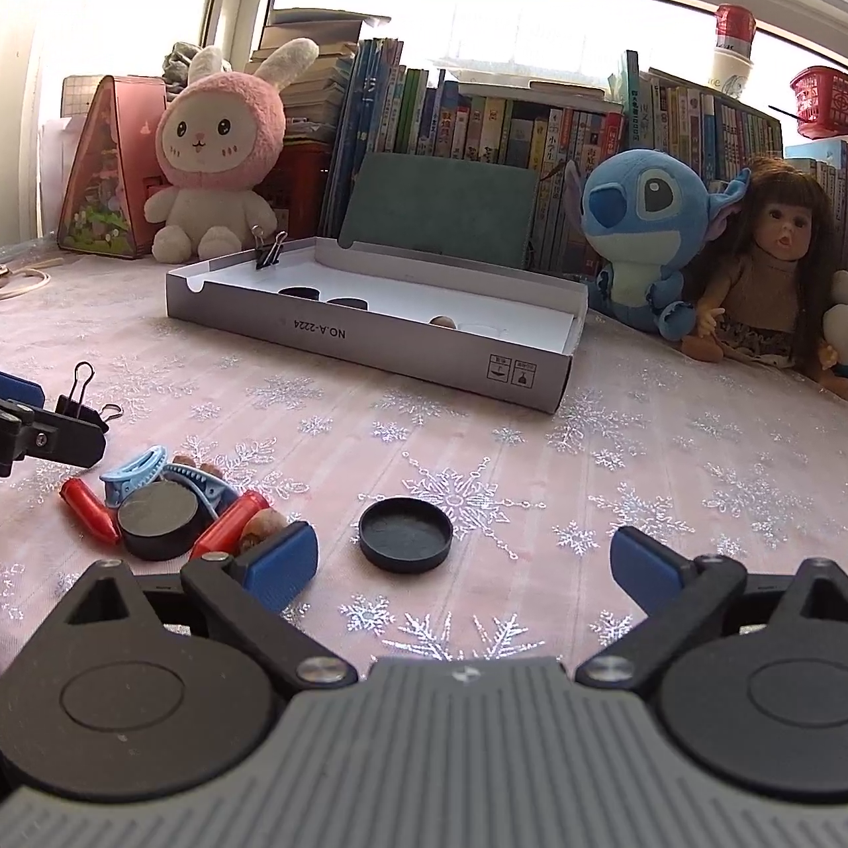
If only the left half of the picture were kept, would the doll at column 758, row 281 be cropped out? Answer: yes
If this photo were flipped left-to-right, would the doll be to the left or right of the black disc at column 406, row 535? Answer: left
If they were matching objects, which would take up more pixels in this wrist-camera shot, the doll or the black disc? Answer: the black disc
